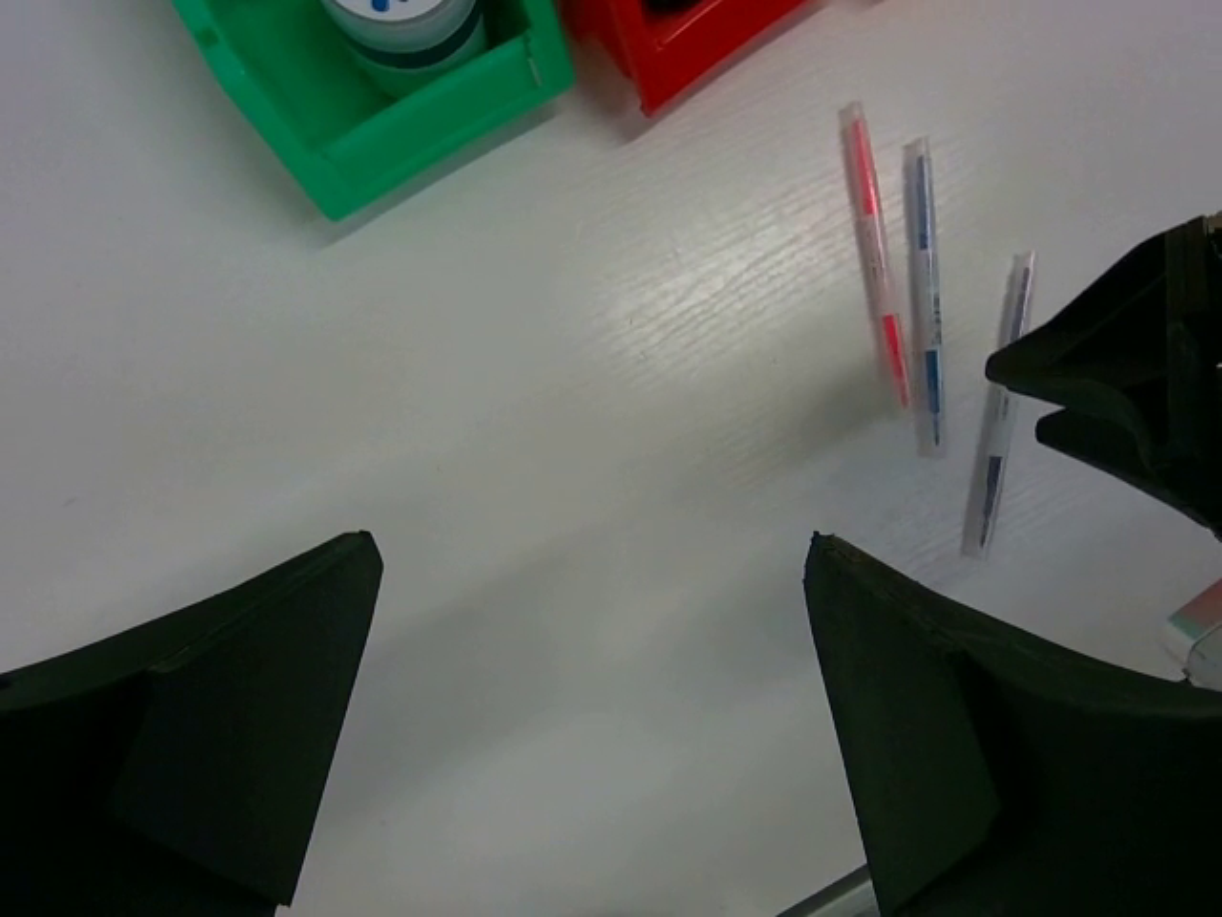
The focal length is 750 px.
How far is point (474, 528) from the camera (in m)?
0.35
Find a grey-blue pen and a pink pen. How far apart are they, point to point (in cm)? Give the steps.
Grey-blue pen: pixel (919, 167), depth ≈ 36.0 cm
Pink pen: pixel (854, 134), depth ≈ 35.5 cm
Offset in the image plane ≈ 3.6 cm
Depth offset = 36.0 - 35.5 = 0.5 cm
Total distance = √(offset in the image plane² + depth offset²) = √(3.6² + 0.5²) = 3.6 cm
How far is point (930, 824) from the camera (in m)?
0.09
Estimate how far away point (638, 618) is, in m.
0.36
